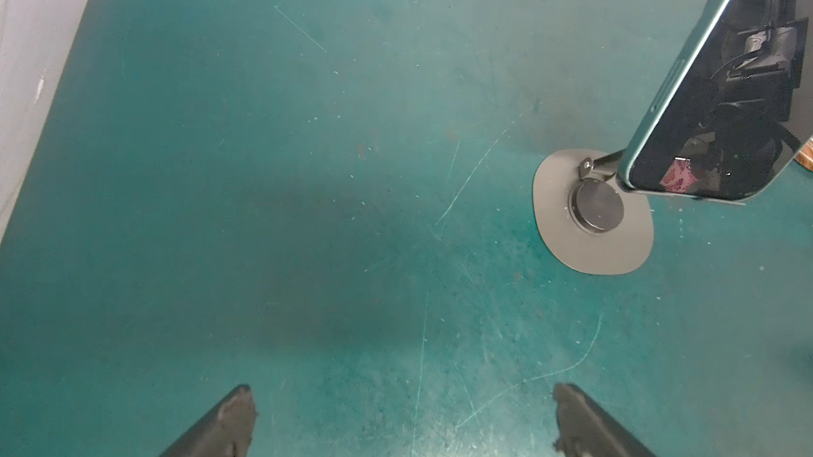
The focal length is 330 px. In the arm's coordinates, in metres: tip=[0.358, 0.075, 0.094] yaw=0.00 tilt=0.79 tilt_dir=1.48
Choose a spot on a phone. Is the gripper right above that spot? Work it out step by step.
Phone: at (713, 144)
Spot straight below the gripper: (387, 378)
Offset right in the picture ≈ 0.138 m
Offset up in the picture ≈ 0.093 m
Picture right, in the arm's axes = (cos(yaw), sin(yaw)) = (cos(0.00), sin(0.00)) = (1.000, 0.000)
Picture up, in the arm's axes = (-sin(yaw), cos(yaw)) = (0.000, 1.000)
Move = offset right × picture right + offset up × picture up = 0.138 × (1.000, 0.000) + 0.093 × (0.000, 1.000) = (0.138, 0.093) m
New position = tip + move = (0.358, 0.075) + (0.138, 0.093) = (0.496, 0.168) m
Distance to move = √(0.138² + 0.093²) = 0.166 m
Lined up (within 0.02 m)? 0.166 ≥ 0.02, so no
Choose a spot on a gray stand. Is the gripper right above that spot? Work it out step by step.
Gray stand: at (594, 222)
Spot straight below the gripper: (387, 378)
Offset right in the picture ≈ 0.133 m
Offset up in the picture ≈ 0.085 m
Picture right, in the arm's axes = (cos(yaw), sin(yaw)) = (cos(0.00), sin(0.00)) = (1.000, 0.000)
Picture up, in the arm's axes = (-sin(yaw), cos(yaw)) = (0.000, 1.000)
Move = offset right × picture right + offset up × picture up = 0.133 × (1.000, 0.000) + 0.085 × (0.000, 1.000) = (0.133, 0.085) m
New position = tip + move = (0.358, 0.075) + (0.133, 0.085) = (0.491, 0.160) m
Distance to move = √(0.133² + 0.085²) = 0.158 m
Lined up (within 0.02 m)? 0.158 ≥ 0.02, so no
